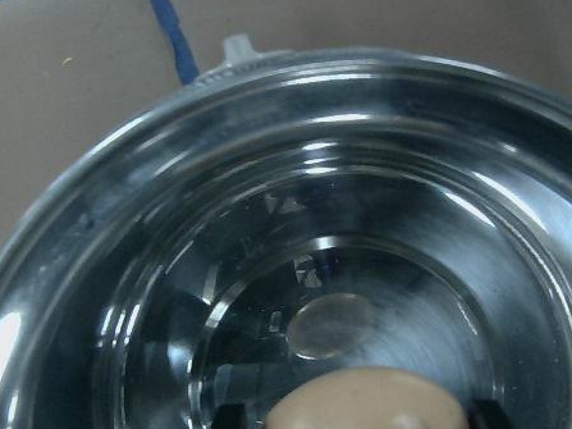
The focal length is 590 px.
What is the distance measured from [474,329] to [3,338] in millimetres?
175

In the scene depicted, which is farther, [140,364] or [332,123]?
[140,364]

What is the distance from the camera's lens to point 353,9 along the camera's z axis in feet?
0.960

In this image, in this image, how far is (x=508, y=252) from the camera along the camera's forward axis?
0.220m

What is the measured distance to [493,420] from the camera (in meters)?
0.139

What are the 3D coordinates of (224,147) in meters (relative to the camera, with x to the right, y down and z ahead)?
(-0.018, -0.020, 0.178)

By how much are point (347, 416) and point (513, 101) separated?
9.6 centimetres

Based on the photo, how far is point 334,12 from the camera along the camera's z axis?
29.3 centimetres

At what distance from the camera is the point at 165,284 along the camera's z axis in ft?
0.769

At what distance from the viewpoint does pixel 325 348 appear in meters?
0.251

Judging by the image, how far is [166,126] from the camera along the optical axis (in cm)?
16.8

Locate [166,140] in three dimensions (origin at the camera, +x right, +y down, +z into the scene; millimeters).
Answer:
(-34, -21, 171)

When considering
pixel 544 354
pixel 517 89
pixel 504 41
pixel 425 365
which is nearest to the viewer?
pixel 517 89

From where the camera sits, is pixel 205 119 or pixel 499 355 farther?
pixel 499 355

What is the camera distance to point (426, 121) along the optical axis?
17.1 cm

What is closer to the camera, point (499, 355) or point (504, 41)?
point (499, 355)

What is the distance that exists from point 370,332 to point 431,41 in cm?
14.5

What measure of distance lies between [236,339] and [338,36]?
0.154 meters

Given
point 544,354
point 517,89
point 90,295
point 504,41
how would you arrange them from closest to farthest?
point 517,89 < point 90,295 < point 544,354 < point 504,41

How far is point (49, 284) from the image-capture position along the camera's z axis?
0.177 metres

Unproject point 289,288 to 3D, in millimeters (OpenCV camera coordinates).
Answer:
(2, 31, 250)

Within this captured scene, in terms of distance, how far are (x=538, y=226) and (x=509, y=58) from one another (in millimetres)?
124
